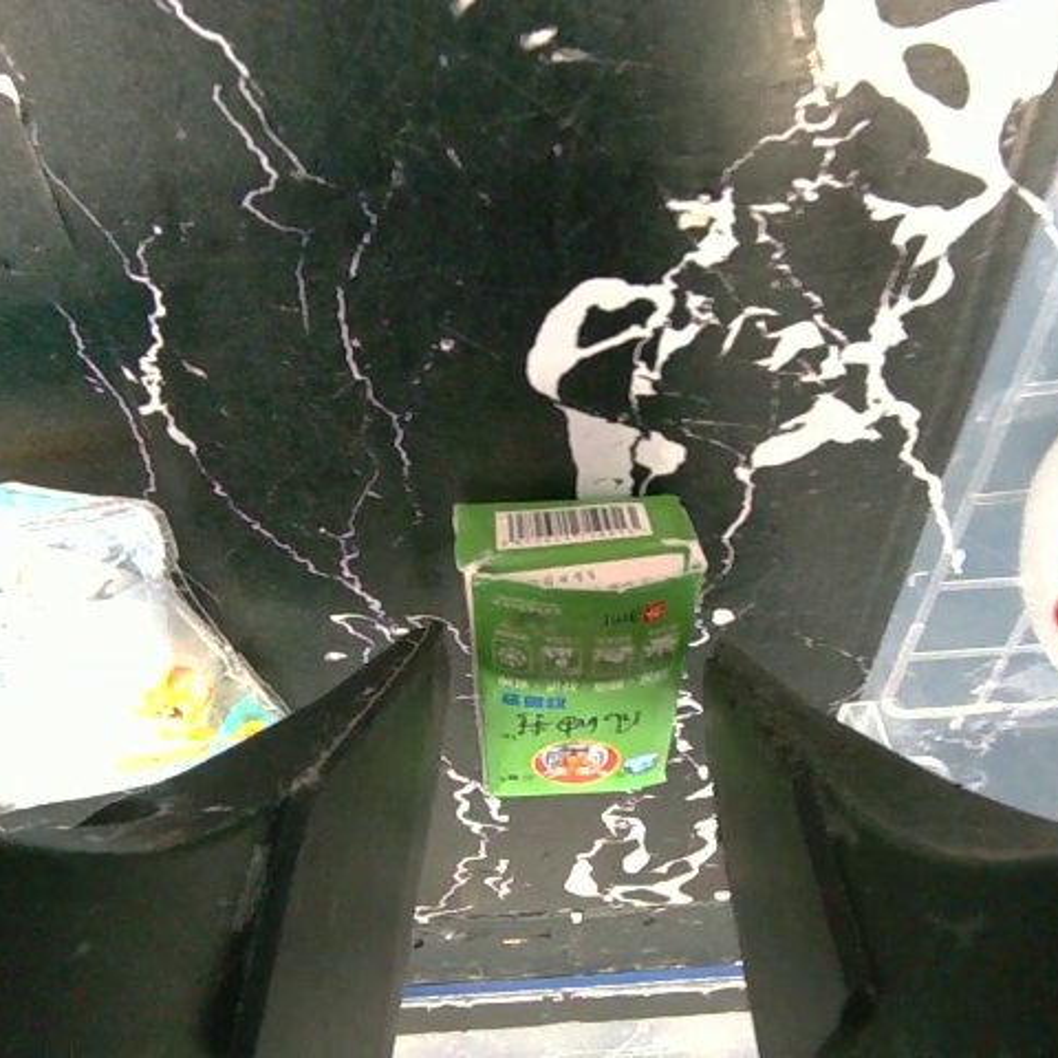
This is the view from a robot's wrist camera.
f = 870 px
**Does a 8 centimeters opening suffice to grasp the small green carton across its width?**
Yes.

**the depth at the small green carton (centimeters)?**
12.0

